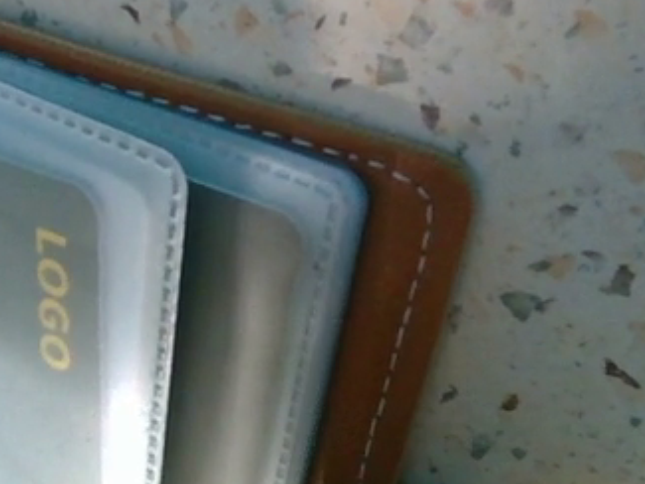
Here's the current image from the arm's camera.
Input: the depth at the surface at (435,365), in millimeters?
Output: roughly 84 millimeters
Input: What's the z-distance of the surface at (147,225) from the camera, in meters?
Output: roughly 0.075 meters
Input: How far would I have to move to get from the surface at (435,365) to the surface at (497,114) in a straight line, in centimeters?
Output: roughly 2.8 centimeters
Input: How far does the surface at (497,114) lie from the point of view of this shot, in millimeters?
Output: roughly 72 millimeters
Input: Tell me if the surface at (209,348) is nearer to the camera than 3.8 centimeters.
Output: no
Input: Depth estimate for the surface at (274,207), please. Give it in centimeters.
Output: roughly 7.7 centimeters
